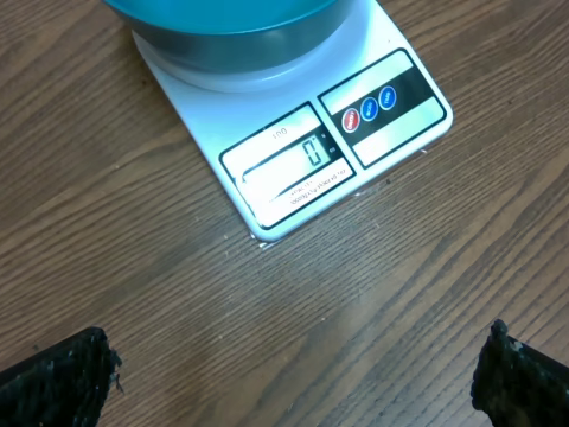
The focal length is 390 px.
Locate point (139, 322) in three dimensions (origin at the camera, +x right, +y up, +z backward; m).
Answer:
(-0.088, -0.066, -0.239)

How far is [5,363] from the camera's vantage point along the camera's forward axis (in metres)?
0.236

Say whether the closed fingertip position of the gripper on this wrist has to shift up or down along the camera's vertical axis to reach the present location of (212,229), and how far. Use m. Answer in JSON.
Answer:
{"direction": "up", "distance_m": 0.024}

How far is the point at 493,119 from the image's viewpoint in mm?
258

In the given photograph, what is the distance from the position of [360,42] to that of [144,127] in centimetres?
15.5

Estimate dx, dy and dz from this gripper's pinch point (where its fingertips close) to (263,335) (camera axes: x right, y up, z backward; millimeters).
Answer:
(-16, -40, -140)

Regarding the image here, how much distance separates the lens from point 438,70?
0.266 meters

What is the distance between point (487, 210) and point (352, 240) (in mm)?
92

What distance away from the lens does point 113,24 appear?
281mm

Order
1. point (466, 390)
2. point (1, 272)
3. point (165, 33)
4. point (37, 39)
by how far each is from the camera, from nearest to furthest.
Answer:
point (165, 33)
point (466, 390)
point (1, 272)
point (37, 39)

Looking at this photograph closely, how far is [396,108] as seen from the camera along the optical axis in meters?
0.243

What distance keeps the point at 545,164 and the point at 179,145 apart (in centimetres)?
24.7

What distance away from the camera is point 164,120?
0.265 metres

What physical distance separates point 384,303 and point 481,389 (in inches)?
5.53

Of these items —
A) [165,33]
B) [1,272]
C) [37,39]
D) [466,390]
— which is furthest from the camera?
[37,39]

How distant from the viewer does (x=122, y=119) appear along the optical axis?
26.6cm

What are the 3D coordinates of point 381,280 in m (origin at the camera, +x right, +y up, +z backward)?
(0.061, -0.042, -0.239)

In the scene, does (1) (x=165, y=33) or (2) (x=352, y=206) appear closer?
(1) (x=165, y=33)

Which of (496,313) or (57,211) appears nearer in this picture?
(496,313)

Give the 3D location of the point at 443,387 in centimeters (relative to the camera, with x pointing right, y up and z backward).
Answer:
(9.6, -10.5, -22.6)

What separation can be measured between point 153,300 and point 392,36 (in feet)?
0.747

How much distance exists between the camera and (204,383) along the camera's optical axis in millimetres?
231

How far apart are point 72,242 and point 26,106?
0.339 ft

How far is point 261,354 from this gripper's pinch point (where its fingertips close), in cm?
14.8

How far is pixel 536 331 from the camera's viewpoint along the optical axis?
230mm

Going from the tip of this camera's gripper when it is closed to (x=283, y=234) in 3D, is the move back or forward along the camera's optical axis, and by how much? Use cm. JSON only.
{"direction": "forward", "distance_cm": 13.9}

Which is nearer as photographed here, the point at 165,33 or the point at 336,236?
the point at 165,33
